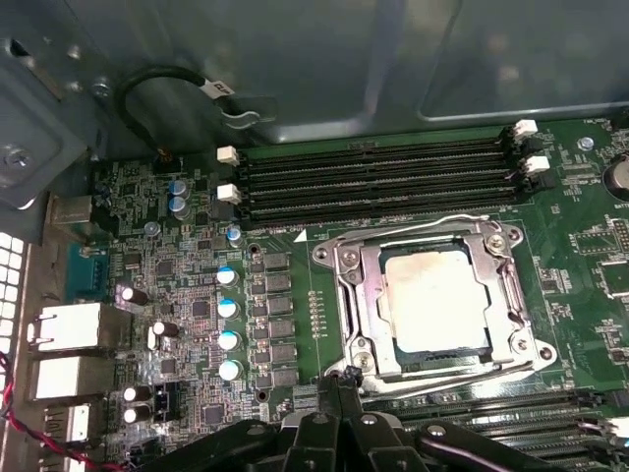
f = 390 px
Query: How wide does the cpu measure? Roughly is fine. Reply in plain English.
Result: Maybe 45 millimeters.
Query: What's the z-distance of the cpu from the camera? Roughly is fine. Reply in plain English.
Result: It's roughly 174 millimeters from the lens.
